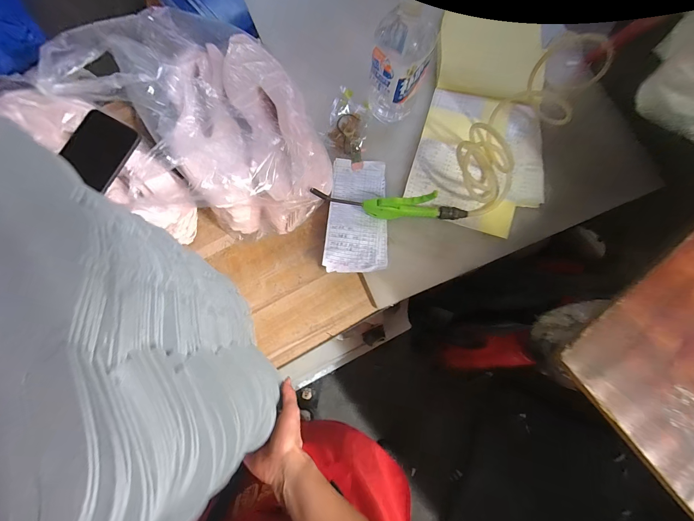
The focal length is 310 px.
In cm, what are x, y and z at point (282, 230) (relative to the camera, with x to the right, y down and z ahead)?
(-11.3, -5.4, 54.8)

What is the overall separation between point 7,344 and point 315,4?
785 mm

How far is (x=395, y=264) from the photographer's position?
1.839ft

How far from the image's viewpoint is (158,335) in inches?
9.77

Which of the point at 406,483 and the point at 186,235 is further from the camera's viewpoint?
the point at 406,483

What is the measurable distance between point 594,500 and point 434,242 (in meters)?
1.212

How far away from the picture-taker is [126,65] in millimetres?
445

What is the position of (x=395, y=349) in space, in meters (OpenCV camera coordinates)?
(0.165, 0.304, 1.058)

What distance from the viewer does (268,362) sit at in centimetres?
48.5

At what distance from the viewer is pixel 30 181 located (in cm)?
20.5

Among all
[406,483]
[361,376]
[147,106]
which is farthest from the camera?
[361,376]

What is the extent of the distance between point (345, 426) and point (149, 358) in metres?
0.641

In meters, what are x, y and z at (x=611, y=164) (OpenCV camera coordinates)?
(0.482, -0.175, 0.565)

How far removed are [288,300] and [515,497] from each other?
1363mm

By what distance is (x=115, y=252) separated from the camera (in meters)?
0.219

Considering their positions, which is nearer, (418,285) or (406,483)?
(418,285)

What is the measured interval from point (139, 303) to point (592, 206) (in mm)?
714

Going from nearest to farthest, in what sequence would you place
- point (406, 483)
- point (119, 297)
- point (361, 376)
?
point (119, 297) < point (406, 483) < point (361, 376)

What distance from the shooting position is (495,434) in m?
1.387

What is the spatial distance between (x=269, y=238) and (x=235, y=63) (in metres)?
0.277

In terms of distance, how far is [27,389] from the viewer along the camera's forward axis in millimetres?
178

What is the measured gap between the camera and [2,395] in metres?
0.178
